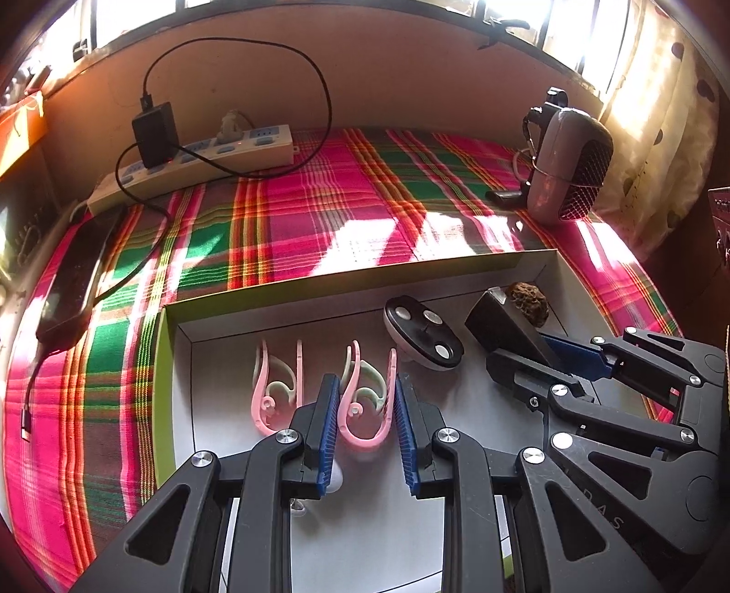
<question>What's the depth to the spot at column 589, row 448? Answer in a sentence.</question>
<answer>The depth is 5.9 centimetres.</answer>
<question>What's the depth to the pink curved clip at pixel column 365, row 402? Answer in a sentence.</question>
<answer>The depth is 11.4 centimetres.</answer>
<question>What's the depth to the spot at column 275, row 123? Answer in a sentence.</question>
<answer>The depth is 32.3 centimetres.</answer>
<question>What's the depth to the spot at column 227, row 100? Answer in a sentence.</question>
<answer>The depth is 27.2 centimetres.</answer>
